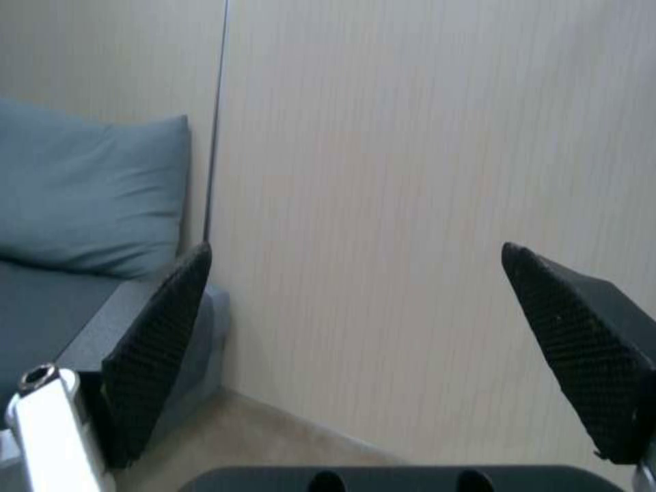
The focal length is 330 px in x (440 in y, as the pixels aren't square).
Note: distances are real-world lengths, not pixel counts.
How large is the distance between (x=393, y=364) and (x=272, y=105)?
27.05 inches

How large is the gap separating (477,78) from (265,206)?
656 millimetres

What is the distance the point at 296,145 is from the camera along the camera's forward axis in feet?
3.315

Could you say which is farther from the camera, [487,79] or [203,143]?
[203,143]

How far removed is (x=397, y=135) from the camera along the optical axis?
2.999 feet

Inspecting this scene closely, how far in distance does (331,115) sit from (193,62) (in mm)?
503

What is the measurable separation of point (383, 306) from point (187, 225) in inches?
27.77

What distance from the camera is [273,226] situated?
106.0 cm

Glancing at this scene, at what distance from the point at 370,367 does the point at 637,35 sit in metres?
0.870

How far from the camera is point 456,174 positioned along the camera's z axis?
2.870ft

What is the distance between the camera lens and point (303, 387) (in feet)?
3.533

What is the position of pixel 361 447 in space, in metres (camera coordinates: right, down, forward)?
(0.101, 0.463, 1.026)

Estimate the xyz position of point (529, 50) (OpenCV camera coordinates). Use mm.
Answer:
(480, -353, 795)

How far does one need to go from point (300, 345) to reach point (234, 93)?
0.636 meters

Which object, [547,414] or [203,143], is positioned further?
[203,143]

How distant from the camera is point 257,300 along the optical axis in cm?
110.1

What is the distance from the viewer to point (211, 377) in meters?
1.084

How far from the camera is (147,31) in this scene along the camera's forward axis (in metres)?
1.144

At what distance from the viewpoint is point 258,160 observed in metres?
1.055

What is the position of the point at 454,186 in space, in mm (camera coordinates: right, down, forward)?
(330, -119, 881)

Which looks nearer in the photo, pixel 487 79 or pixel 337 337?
pixel 487 79
